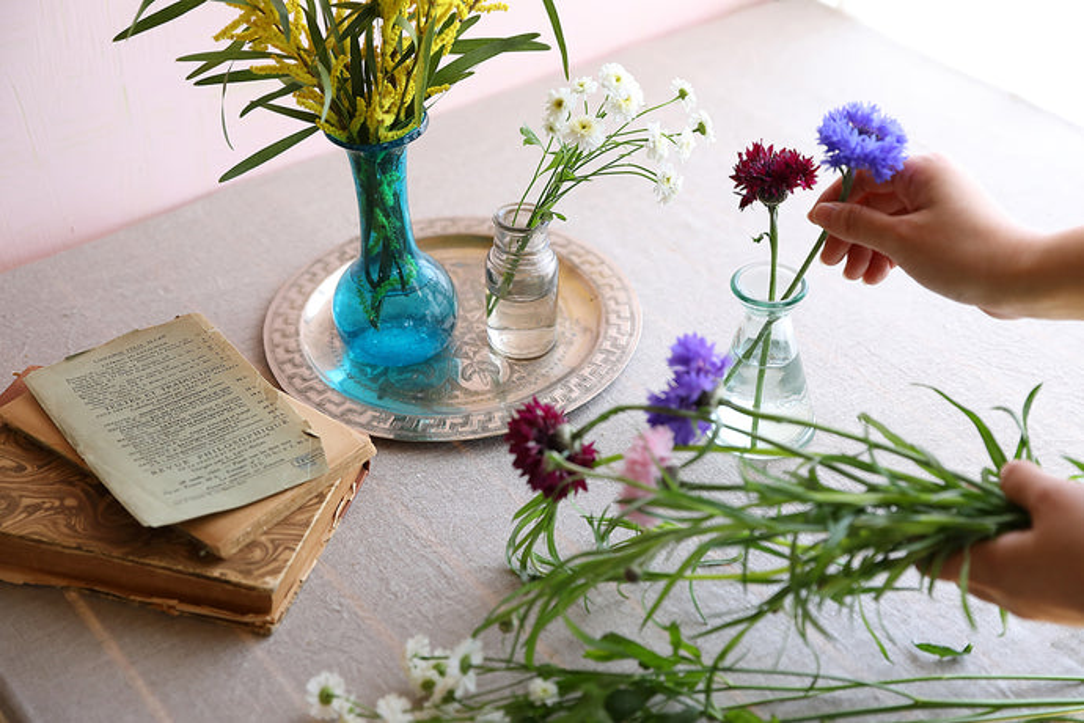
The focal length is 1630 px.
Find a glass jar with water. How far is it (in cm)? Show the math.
Location: (765, 365)
Endpoints: (765, 263), (765, 448)
Size in the image = 448 - 263 = 185 px
True size: about 11.9 cm
Distance = focal length * true size / size in the image = 1630 * 11.9 / 185 = 104.8 cm
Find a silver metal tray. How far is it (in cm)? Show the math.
Location: (468, 357)
Endpoints: (267, 360), (638, 329)
Size in the image = sqrt((638 - 267)^2 + (360 - 329)^2) = 372 px
True size: about 26.2 cm
Distance = focal length * true size / size in the image = 1630 * 26.2 / 372 = 114.8 cm
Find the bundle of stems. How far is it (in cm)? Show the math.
Location: (770, 528)
Endpoints: (520, 571), (1029, 458)
Size in the image = sqrt((1029 - 520)^2 + (571 - 458)^2) = 521 px
True size: about 28.0 cm
Distance = focal length * true size / size in the image = 1630 * 28.0 / 521 = 87.6 cm
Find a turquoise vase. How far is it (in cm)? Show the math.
Location: (391, 271)
Endpoints: (379, 145), (401, 365)
Size in the image = sqrt((401 - 379)^2 + (365 - 145)^2) = 221 px
True size: about 15.2 cm
Distance = focal length * true size / size in the image = 1630 * 15.2 / 221 = 112.1 cm
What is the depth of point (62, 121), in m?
1.298
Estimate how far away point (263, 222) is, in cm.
131.0
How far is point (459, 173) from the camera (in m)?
1.364
